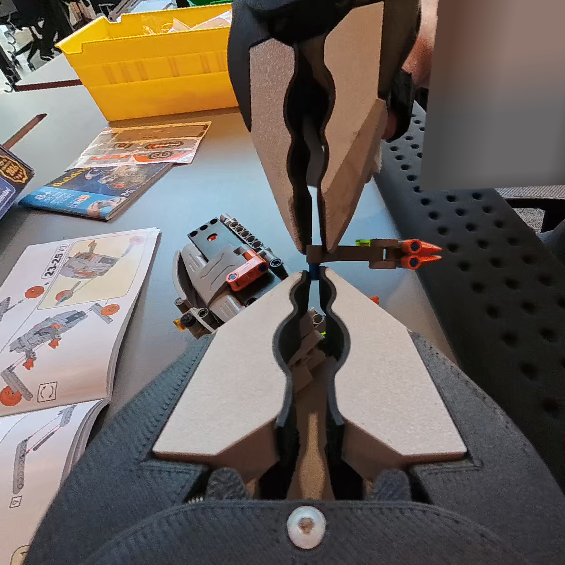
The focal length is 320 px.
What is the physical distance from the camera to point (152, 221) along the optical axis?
358 millimetres

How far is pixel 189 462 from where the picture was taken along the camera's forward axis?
6.4 cm

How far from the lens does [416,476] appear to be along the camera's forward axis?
5.6 centimetres

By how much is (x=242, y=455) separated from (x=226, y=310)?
0.367 ft

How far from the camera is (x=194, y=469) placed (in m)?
0.063

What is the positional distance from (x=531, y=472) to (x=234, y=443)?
0.057 meters

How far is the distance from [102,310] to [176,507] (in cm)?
24.4

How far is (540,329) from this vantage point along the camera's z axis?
18.1 cm

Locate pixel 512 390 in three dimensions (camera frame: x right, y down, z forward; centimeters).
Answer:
(12.6, 5.9, 16.0)

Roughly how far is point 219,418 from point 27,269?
334 millimetres

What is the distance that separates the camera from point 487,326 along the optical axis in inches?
7.42

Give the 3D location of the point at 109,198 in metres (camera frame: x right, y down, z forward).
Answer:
(-0.188, -0.091, 0.391)

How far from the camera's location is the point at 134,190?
40.1cm

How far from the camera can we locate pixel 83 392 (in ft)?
0.714

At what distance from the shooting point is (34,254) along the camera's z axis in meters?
0.340

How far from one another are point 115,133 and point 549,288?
587 mm

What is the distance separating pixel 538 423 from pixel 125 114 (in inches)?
25.80

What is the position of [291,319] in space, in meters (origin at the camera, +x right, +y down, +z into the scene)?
(0.004, 0.012, 0.102)
